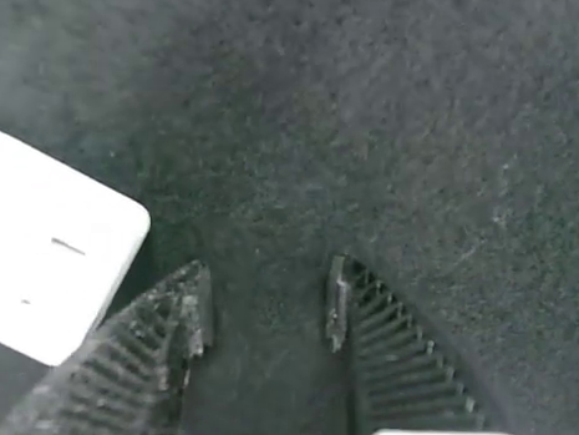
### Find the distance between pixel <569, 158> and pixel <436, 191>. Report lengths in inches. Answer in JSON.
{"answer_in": 1.2}

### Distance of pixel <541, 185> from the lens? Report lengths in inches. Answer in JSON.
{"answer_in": 5.0}

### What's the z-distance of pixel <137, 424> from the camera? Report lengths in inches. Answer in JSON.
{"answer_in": 3.3}

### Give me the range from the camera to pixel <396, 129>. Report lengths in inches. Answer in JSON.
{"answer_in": 4.7}

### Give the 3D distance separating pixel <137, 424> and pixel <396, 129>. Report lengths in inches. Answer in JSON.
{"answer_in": 3.0}

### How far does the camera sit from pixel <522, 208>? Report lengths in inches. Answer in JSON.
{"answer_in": 5.0}

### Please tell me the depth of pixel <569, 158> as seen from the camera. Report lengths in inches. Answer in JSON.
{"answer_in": 5.0}

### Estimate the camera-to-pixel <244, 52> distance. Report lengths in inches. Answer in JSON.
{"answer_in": 4.4}

